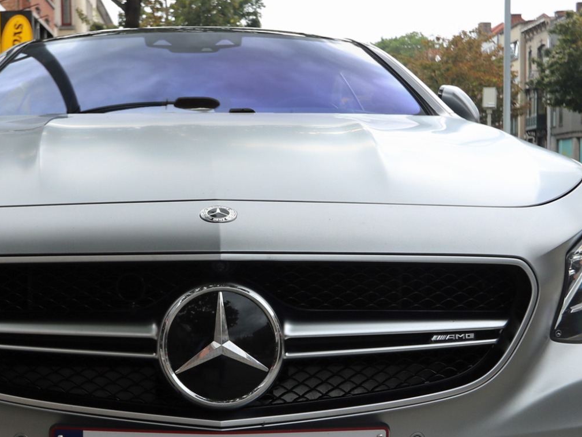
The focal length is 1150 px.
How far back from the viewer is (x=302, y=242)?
2.06m

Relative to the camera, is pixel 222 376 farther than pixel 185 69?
No

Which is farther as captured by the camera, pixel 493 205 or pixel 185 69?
pixel 185 69

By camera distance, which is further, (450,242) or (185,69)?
(185,69)

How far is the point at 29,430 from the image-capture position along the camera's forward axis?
6.45 ft

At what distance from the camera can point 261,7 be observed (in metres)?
54.5

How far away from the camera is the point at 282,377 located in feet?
6.72

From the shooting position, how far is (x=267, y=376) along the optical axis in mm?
1999

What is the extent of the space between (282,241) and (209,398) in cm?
31

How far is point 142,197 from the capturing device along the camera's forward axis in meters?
2.14

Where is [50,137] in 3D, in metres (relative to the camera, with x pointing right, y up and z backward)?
(-0.55, 0.19, -2.62)

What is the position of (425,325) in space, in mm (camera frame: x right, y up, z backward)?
(242, -195, -2112)

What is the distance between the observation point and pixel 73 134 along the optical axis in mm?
2635

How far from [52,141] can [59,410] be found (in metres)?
0.79

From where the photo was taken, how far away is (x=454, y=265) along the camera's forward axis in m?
2.12

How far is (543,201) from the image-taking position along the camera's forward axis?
2.31 meters

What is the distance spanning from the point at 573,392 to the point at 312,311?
0.49 m

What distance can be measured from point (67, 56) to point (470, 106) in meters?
1.29

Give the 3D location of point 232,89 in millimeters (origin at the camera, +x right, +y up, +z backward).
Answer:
(-176, 381, -3457)

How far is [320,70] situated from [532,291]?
1.68 meters

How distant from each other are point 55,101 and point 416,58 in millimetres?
73355
